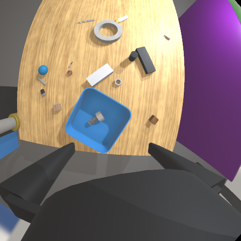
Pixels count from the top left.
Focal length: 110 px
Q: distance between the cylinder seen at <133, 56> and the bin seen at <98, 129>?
30.6cm
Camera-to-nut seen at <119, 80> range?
38.7cm
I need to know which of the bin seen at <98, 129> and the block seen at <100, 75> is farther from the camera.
The bin
